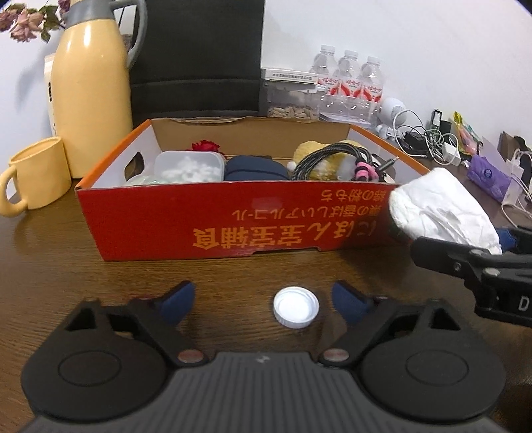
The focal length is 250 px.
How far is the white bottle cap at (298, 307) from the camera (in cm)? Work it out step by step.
True size ≈ 3.0 cm
Edge pixels: (273, 307), (319, 307)
Size in pixels = 319 - 273 = 46 px
Distance from the camera = focal length × true size / size in pixels = 250 × 3.0 / 46 = 16.3 cm
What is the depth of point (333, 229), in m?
0.198
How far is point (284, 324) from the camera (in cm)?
14.9
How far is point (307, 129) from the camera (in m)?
0.370
